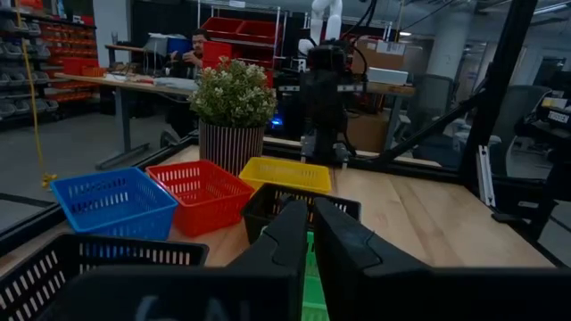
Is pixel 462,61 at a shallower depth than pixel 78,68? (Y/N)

N

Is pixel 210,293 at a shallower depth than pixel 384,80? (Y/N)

Y

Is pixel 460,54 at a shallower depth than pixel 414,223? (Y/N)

N

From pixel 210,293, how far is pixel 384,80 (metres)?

2.22 m

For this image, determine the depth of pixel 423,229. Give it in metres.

0.53 m

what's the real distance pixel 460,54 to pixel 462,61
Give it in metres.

0.09 m

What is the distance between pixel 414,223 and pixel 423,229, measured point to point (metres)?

0.02 m

